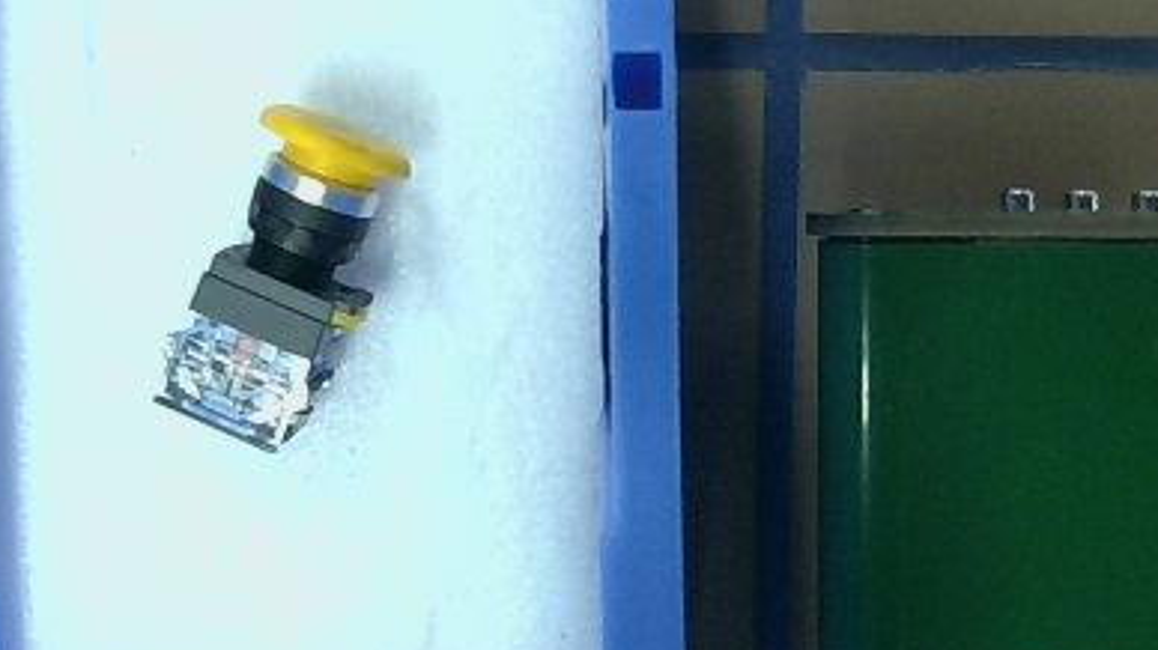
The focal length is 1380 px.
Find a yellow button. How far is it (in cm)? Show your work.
Location: (326, 150)
Edges: (264, 124), (404, 177)
Apparent size = √((404 - 264)² + (177 - 124)²) = 150 px
Physical size ≈ 3.5 cm
Depth = focal length × physical size / apparent size = 1380 × 3.5 / 150 = 32.2 cm
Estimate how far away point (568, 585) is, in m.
0.352
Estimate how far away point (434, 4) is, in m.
0.352
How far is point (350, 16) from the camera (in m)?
0.354
